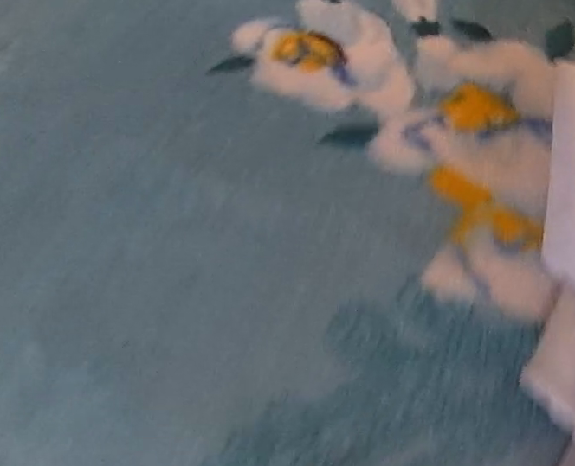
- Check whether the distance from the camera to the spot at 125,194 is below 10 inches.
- yes
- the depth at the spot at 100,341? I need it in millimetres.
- 158 millimetres
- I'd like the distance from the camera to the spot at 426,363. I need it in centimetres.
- 16.3 centimetres
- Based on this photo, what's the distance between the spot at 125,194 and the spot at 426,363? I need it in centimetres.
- 11.3 centimetres
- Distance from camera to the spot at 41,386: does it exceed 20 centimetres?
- no
